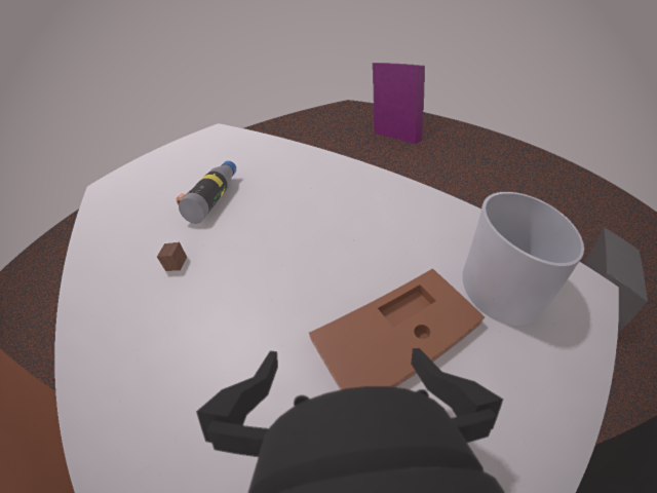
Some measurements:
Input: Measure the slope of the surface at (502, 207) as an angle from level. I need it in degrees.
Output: 89°
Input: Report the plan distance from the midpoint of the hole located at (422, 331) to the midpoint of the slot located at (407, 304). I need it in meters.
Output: 0.028 m
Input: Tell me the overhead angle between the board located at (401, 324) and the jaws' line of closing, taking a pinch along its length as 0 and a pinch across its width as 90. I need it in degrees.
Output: 27°
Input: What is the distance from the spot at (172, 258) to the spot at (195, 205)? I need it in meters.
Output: 0.094 m
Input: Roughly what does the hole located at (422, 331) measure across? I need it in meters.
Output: 0.013 m
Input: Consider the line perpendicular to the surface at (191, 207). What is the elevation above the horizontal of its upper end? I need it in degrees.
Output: 0°
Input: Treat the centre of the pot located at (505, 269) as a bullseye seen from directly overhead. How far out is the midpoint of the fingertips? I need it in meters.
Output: 0.185 m
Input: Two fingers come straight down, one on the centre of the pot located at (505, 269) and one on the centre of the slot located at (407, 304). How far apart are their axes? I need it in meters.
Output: 0.114 m
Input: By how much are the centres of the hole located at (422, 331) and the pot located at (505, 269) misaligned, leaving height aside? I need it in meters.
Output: 0.115 m
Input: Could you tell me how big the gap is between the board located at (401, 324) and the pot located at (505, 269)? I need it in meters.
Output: 0.011 m
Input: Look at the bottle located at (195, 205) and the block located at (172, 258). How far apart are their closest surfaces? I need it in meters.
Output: 0.069 m
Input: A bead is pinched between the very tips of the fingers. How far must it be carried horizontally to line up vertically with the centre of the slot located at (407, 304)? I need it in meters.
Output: 0.084 m
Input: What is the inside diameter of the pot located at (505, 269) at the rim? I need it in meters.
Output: 0.095 m
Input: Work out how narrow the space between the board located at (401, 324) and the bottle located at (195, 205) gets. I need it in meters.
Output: 0.238 m
